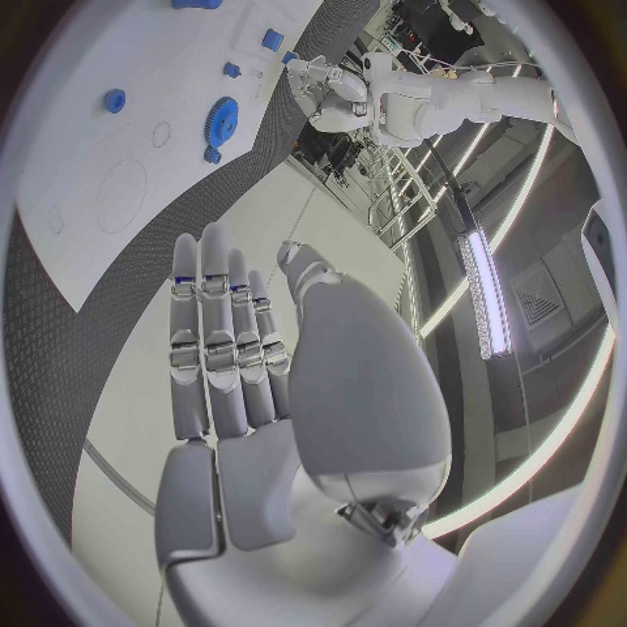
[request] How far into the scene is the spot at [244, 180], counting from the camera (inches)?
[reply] The spot at [244, 180] sits about 15.3 inches away.
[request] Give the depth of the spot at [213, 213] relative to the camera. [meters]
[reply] Around 0.330 meters.
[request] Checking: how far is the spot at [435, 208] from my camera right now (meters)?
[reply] The camera is 1.013 meters from the spot at [435, 208].
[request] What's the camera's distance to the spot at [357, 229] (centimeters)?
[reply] Close to 115.1 centimeters.
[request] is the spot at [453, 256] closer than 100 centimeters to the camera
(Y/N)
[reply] N
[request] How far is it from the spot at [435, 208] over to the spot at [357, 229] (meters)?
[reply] I'd say 0.646 meters.
